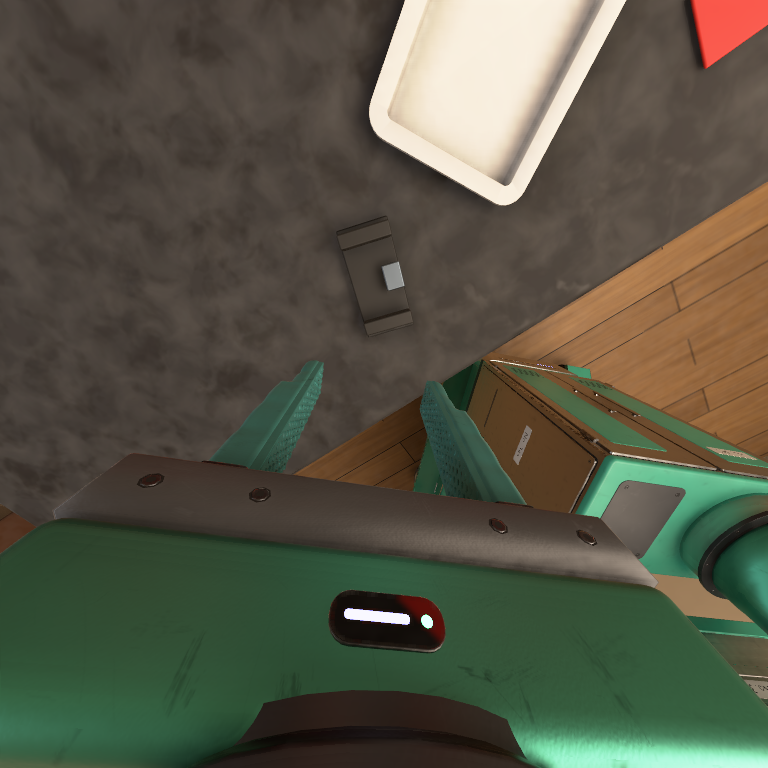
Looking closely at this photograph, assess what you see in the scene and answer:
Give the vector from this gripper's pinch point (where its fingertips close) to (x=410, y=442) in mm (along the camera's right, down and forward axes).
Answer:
(126, 260, 1084)

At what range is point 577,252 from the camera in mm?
358

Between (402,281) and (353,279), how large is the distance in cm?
6.1

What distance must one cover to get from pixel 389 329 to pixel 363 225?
4.87 inches

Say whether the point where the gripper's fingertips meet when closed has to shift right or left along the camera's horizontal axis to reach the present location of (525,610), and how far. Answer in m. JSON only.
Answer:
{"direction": "right", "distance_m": 0.034}

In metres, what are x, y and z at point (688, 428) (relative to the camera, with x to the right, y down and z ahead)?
(0.641, 0.094, 0.609)

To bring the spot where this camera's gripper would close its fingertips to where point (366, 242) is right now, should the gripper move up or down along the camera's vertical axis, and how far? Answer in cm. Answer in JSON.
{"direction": "up", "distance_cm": 15.9}

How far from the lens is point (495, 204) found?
0.319 meters

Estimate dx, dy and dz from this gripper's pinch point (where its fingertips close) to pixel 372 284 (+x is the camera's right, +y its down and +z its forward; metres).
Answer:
(-0.006, -0.125, 0.148)

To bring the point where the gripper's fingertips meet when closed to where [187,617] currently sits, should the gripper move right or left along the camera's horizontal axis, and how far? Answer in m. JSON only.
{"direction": "left", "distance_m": 0.021}

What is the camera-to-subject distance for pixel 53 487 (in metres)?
0.467

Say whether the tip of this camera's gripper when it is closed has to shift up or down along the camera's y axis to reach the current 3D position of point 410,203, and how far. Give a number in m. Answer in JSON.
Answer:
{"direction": "up", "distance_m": 0.211}

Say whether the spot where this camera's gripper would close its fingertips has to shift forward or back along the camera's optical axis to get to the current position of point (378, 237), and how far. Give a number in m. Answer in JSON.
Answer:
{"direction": "forward", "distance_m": 0.110}

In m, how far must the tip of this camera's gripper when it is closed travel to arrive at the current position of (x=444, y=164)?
0.258

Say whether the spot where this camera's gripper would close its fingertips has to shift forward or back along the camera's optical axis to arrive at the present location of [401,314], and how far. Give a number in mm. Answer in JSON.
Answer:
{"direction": "forward", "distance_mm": 141}

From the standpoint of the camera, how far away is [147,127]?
0.999 feet

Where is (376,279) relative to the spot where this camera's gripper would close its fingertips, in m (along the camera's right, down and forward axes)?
(-0.002, -0.130, 0.146)

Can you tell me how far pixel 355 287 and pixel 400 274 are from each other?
2.29 inches

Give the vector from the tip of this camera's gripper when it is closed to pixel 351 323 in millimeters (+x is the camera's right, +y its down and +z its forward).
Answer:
(-35, -82, 175)

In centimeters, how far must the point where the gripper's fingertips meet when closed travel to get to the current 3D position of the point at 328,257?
22.2
